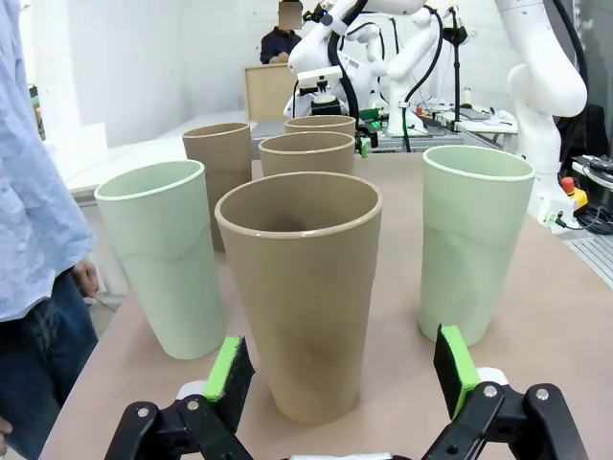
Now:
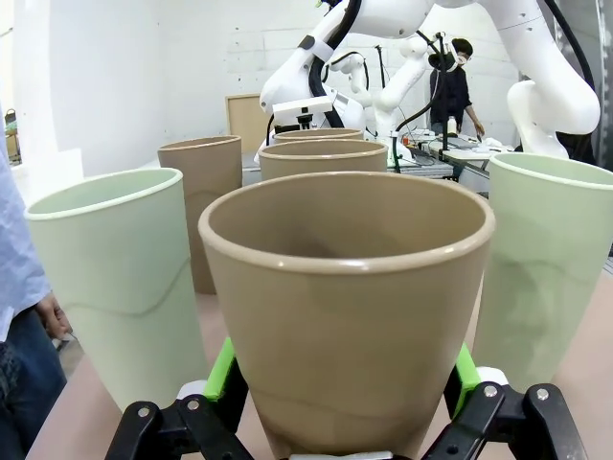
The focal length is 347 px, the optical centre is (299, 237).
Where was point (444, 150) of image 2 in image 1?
[456, 122]
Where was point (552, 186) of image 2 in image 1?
[461, 180]
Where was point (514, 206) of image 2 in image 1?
[437, 193]
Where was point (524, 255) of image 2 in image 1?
[446, 229]
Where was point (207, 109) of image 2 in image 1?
[225, 78]
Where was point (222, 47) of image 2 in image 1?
[239, 18]
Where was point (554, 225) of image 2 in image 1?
[465, 208]
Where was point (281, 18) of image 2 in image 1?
out of view
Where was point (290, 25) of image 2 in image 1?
out of view
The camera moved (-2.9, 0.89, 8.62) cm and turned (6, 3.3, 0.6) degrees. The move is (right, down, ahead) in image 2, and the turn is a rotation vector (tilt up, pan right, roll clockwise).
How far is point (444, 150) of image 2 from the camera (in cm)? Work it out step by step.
Same point in image 1: (456, 122)
Lens distortion: too large to triangulate
Depth by eye ≈ 158.8 cm
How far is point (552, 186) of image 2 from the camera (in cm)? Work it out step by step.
Same point in image 1: (461, 180)
Lens distortion: too large to triangulate
Depth by eye ≈ 14.0 cm
